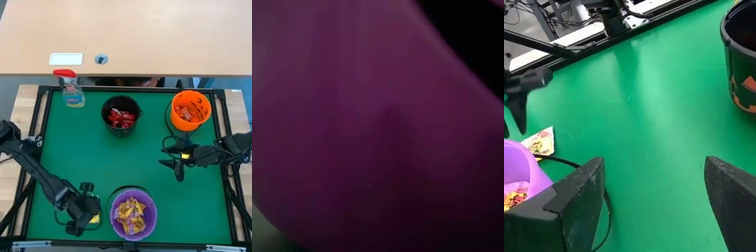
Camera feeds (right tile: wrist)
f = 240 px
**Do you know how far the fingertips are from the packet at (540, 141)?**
around 392 mm

